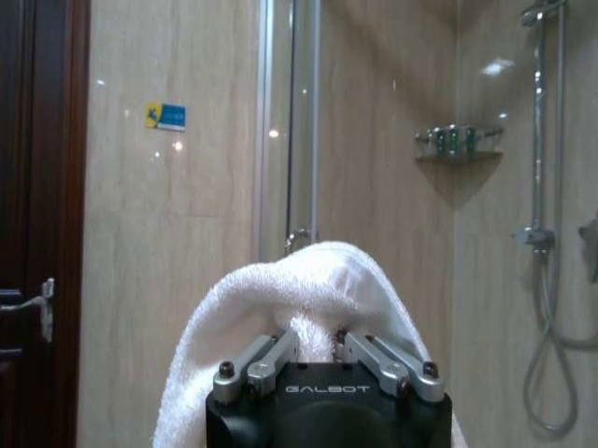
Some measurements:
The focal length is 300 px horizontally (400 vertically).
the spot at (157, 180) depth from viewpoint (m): 0.95
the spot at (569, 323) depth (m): 0.85
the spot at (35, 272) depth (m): 0.94
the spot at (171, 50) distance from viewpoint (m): 0.97
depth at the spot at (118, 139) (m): 0.92
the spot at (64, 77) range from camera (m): 0.89
